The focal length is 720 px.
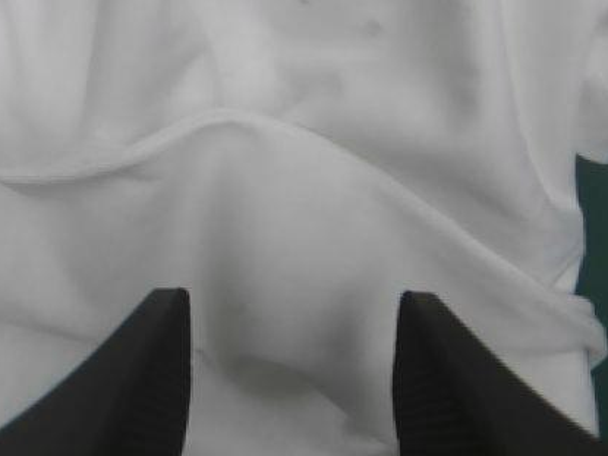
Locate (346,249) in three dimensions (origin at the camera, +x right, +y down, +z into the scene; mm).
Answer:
(10, 5, 170)

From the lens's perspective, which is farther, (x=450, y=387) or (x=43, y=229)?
(x=43, y=229)

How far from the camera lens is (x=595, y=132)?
0.159 meters

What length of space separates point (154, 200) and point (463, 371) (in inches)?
4.03

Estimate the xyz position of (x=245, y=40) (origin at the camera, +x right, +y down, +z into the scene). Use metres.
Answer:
(-0.014, -0.044, 0.166)

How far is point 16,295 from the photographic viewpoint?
18.6 cm

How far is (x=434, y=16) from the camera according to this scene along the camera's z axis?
0.153m

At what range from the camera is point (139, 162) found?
0.171 m

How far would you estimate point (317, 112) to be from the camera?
0.166m

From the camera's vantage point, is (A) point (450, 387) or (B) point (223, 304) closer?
(A) point (450, 387)

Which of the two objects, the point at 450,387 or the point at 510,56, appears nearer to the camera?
the point at 450,387

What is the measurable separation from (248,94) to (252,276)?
43 mm

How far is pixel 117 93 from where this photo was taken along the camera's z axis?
6.77 inches

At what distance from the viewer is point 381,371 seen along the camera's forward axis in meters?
0.174

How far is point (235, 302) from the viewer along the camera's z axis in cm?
17.8

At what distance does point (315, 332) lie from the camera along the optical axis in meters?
0.176

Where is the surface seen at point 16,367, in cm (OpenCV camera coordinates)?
(-7.7, 3.7, 19.8)

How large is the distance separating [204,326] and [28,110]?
69 millimetres

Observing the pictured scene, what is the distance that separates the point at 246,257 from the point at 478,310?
0.177ft

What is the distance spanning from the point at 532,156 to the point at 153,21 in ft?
0.302

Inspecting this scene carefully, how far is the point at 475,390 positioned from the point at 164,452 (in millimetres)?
45
